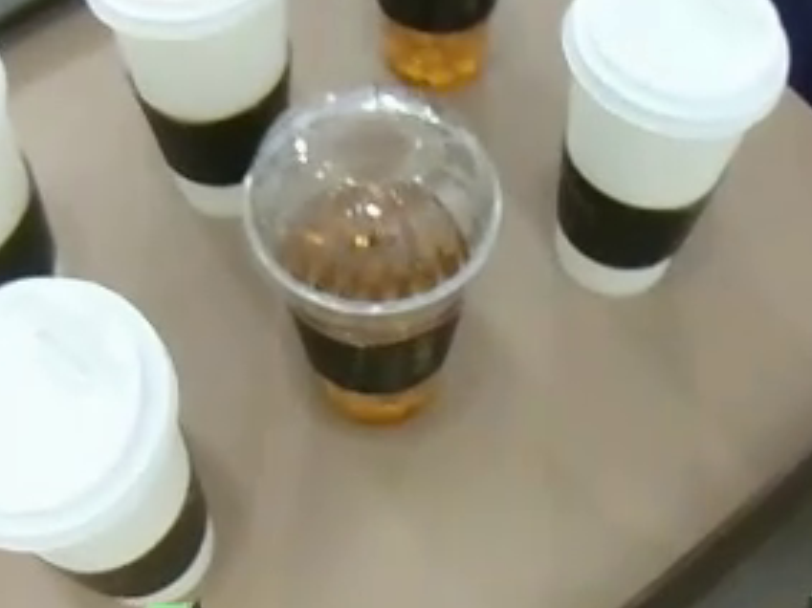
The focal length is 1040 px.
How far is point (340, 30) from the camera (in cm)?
58.8
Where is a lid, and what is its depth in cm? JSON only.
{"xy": [672, 38], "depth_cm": 38.7}
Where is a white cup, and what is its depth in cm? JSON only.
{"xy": [47, 445], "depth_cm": 28.9}
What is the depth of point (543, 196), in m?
0.548
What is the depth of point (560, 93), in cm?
58.2
